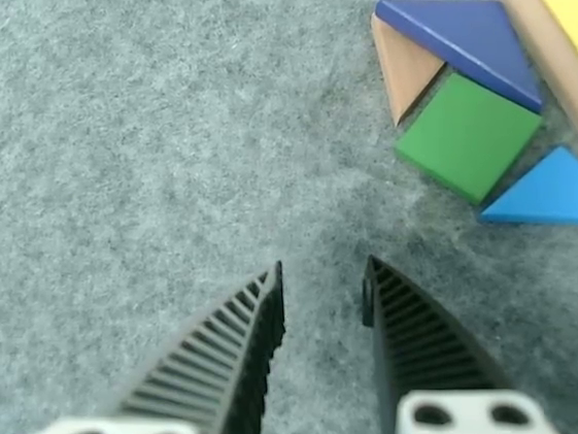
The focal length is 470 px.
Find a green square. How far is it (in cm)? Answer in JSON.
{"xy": [469, 135], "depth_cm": 14.8}
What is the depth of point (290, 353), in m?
0.15
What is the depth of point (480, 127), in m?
0.15
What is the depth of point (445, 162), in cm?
14.7
